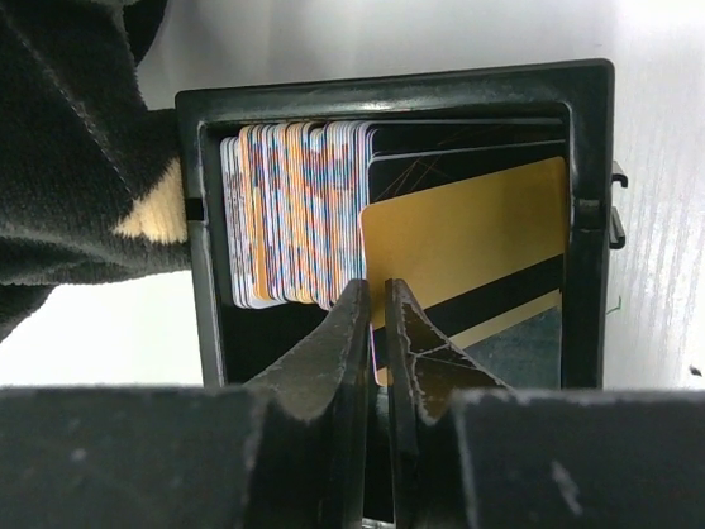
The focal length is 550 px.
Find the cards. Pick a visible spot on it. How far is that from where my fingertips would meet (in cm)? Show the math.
Where the fingertips would meet: pixel (376, 289), depth ≈ 15.0 cm
Cards: pixel (291, 213), depth ≈ 16.0 cm
Ahead = object depth - fingertip depth = 16.0 - 15.0 = 1.0 cm
Right of the fingertips ≈ -2.5 cm
Down from the fingertips ≈ -2.1 cm
Distance = √(ahead² + right² + down²) = √(1.0² + (-2.5)² + (-2.1)²) = 3.4 cm
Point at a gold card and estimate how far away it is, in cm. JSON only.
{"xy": [475, 238], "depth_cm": 14.4}
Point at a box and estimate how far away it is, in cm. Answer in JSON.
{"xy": [393, 84], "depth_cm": 14.4}
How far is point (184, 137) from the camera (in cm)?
16.1
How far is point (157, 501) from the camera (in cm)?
3.0
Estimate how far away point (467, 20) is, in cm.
20.5
